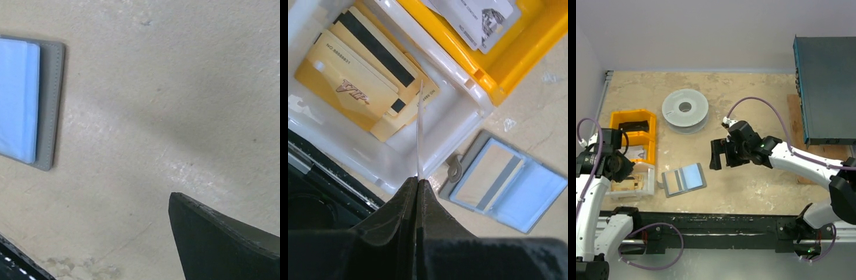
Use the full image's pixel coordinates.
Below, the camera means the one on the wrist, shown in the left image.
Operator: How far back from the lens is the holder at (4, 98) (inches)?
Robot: Roughly 9.3 in.
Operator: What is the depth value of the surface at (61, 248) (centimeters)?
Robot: Roughly 27.1 cm.
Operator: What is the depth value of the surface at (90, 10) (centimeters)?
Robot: Roughly 21.4 cm.
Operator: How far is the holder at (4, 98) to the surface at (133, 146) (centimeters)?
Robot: Roughly 11.3 cm.
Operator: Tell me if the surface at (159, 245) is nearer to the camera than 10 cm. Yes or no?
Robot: No.
